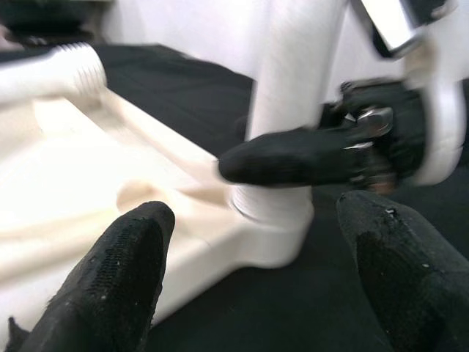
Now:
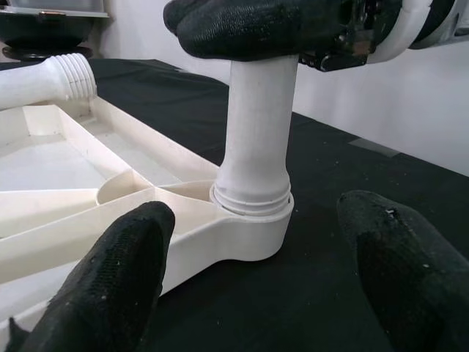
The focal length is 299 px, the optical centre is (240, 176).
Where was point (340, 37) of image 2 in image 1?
moved
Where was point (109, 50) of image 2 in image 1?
[111, 34]
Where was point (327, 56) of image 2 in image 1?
moved
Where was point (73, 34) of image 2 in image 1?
[74, 17]
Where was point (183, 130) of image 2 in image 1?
[192, 122]
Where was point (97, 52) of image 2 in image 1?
[98, 35]
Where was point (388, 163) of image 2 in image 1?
hidden
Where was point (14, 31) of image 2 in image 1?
[14, 13]
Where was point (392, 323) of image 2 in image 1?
on the gripper
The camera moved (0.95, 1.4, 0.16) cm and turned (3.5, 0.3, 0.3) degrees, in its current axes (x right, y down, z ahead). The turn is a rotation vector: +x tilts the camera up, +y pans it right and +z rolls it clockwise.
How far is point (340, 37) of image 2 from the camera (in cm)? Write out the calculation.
In image 1: it moved, so can't triangulate
Estimated depth ≈ 12.1 cm
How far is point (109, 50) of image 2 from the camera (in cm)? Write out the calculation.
In image 1: (111, 34)
Lens distortion: small
With the camera's turn undone = (111, 34) rotated by (-3.5, -0.3, -0.3) degrees = (112, 56)
Shift in y = 56 - 50 = 6 px, too small to triangulate
Estimated depth ≈ 96.5 cm
